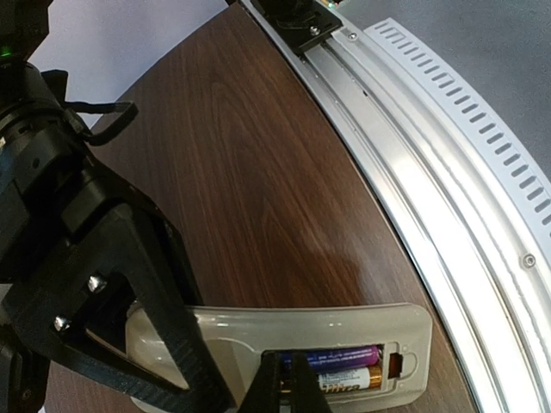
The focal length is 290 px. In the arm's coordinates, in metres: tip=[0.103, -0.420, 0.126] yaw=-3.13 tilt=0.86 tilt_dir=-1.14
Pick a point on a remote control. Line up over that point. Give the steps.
Remote control: pixel (258, 323)
Where the gripper would land: (288, 364)
Error right in the image ≈ -0.010 m
Error up in the image ≈ 0.015 m
Image right, in the arm's axes = (cos(yaw), sin(yaw)) = (cos(-3.13), sin(-3.13)) = (-1.000, -0.012)
Image up, in the arm's axes = (-sin(yaw), cos(yaw)) = (0.012, -1.000)
Move = error right × image right + error up × image up = -0.010 × (-1.000, -0.012) + 0.015 × (0.012, -1.000) = (0.010, -0.015) m
New position = tip + move = (0.103, -0.420) + (0.010, -0.015) = (0.113, -0.435) m
Length of the move = √(0.010² + (-0.015)²) = 0.018 m
Lined up before moving (within 0.02 m)? 0.018 < 0.02, so yes
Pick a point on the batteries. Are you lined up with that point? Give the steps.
Batteries: pixel (344, 365)
Where the gripper would land: (288, 364)
Error right in the image ≈ 0.017 m
Error up in the image ≈ -0.002 m
Image right, in the arm's axes = (cos(yaw), sin(yaw)) = (cos(-3.13), sin(-3.13)) = (-1.000, -0.012)
Image up, in the arm's axes = (-sin(yaw), cos(yaw)) = (0.012, -1.000)
Move = error right × image right + error up × image up = 0.017 × (-1.000, -0.012) + (-0.002) × (0.012, -1.000) = (-0.017, 0.002) m
New position = tip + move = (0.103, -0.420) + (-0.017, 0.002) = (0.086, -0.418) m
Length of the move = √((-0.017)² + 0.002²) = 0.017 m
Lined up (within 0.02 m)? 0.017 < 0.02, so yes
